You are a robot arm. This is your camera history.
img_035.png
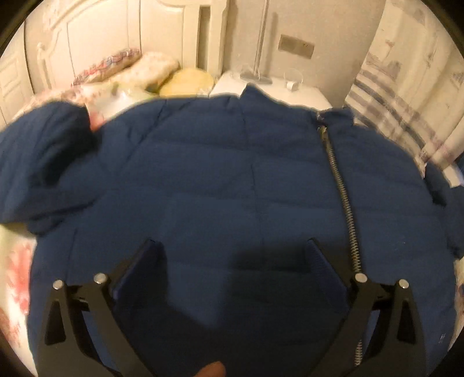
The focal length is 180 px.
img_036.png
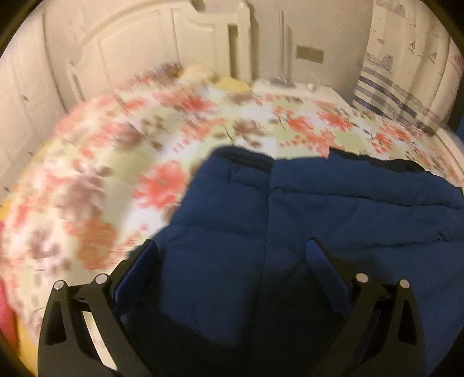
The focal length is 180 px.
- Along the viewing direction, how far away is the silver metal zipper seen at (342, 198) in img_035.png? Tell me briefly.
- About 145 mm from the camera.
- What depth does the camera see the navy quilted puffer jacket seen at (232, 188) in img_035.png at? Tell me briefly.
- About 141 mm from the camera.
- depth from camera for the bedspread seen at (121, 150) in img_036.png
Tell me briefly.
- Roughly 217 mm from the viewpoint.
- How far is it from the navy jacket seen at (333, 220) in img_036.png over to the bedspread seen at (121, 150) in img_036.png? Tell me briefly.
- Just about 266 mm.
